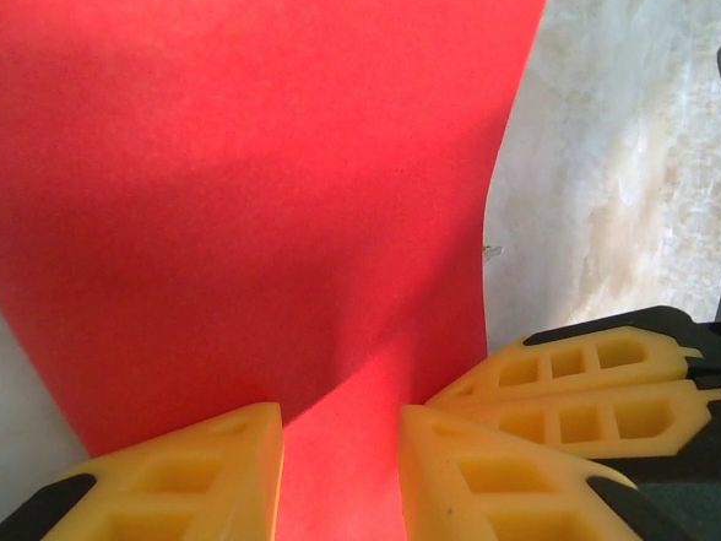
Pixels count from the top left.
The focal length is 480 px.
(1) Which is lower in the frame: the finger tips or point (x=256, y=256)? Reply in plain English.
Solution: The finger tips are lower in the frame.
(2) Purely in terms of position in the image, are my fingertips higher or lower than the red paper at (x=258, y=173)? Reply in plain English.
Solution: The fingertips are lower in the image.
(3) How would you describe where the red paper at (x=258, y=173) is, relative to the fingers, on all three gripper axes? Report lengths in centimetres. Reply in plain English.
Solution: Estimate: 1.4 centimetres to the left, 4.8 centimetres up and 0.9 centimetres forward.
